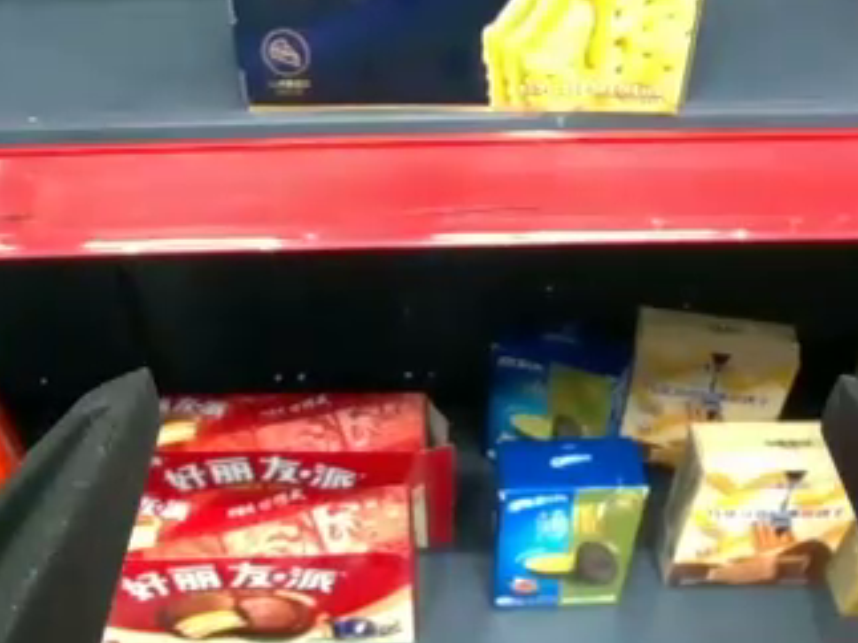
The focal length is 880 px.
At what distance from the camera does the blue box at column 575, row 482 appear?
57.0 cm.
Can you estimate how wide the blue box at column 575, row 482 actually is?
9.5 cm.
